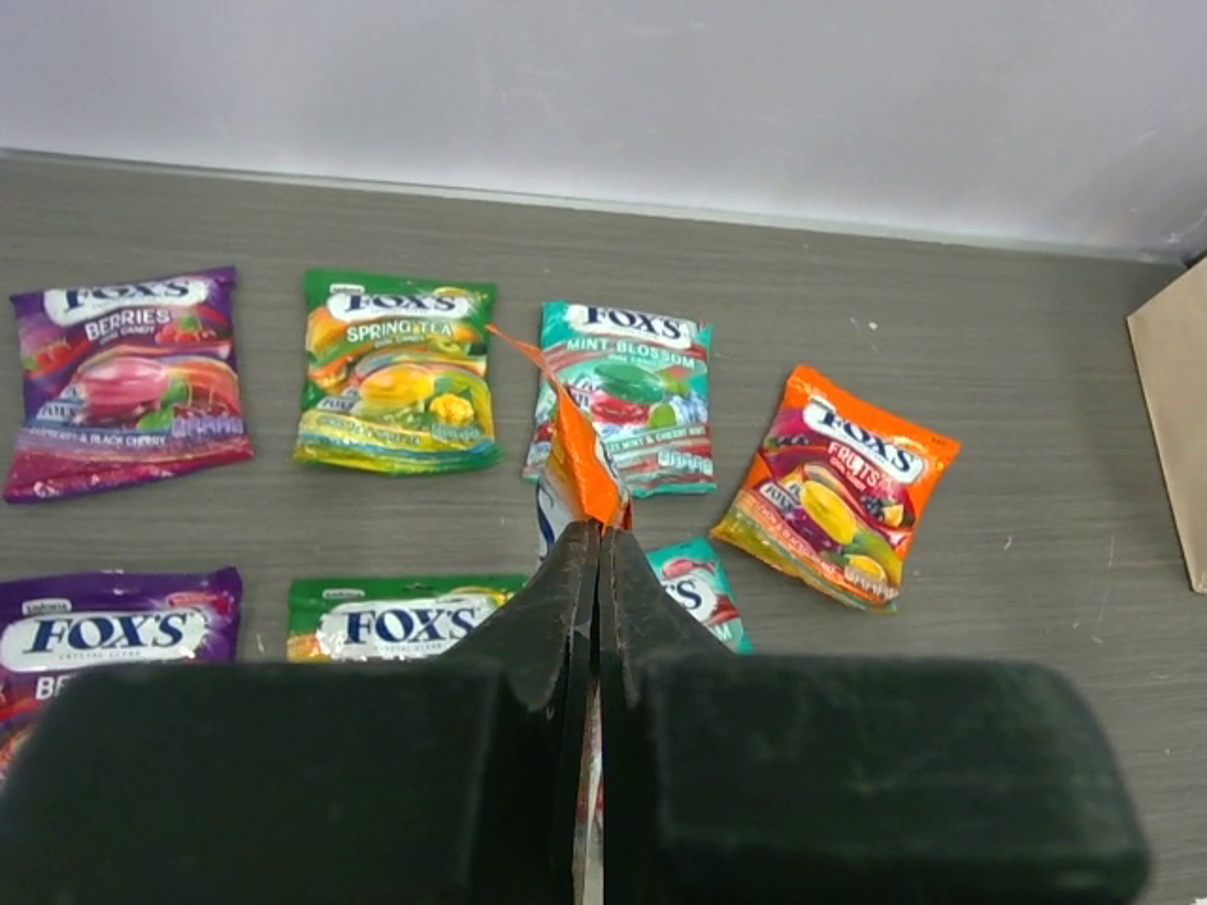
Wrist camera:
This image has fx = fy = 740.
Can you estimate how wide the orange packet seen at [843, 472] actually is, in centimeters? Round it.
13 centimeters.

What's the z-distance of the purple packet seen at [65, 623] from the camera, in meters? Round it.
0.39 meters.

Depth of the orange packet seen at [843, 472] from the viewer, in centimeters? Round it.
53 centimeters.

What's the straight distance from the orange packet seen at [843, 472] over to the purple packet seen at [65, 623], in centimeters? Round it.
49 centimeters.

